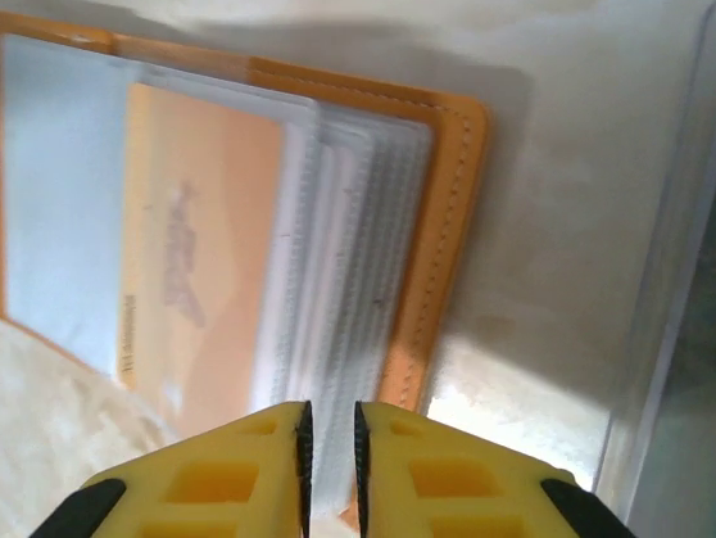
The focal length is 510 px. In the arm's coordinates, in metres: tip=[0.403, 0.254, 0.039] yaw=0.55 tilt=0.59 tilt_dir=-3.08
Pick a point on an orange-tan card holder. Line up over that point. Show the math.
Orange-tan card holder: pixel (447, 179)
Spot straight below the gripper: (378, 384)
Error right in the image ≈ 0.013 m
Error up in the image ≈ 0.045 m
Image right, in the arm's axes = (cos(yaw), sin(yaw)) = (cos(0.55), sin(0.55)) = (0.853, 0.523)
Image up, in the arm's axes = (-sin(yaw), cos(yaw)) = (-0.523, 0.853)
Move = error right × image right + error up × image up = 0.013 × (0.853, 0.523) + 0.045 × (-0.523, 0.853) = (-0.012, 0.045) m
Goal = tip + move = (0.403, 0.254) + (-0.012, 0.045) = (0.391, 0.299) m
Distance to move = √((-0.012)² + 0.045²) = 0.047 m
Lined up already (within 0.02 m)? 0.047 ≥ 0.02, so no
